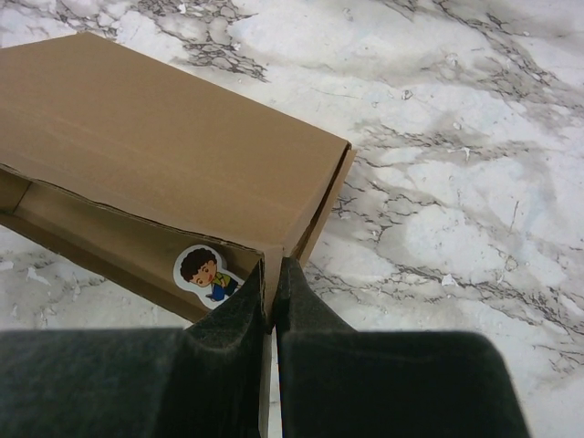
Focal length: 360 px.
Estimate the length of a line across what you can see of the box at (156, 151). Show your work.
Physical size ≈ 14.0 cm
Opposite edges: (104, 275), (189, 74)
Size in pixels = √((189 - 104)² + (275 - 74)²) = 218 px
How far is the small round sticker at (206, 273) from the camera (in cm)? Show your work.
Physical size ≈ 2.8 cm
Opposite edges: (189, 291), (222, 258)
Size in pixels = √((222 - 189)² + (291 - 258)²) = 47 px
Depth = focal length × physical size / size in pixels = 360 × 2.8 / 47 = 21.4 cm
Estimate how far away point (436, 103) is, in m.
0.256
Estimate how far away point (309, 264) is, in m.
0.237
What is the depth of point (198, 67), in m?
0.266
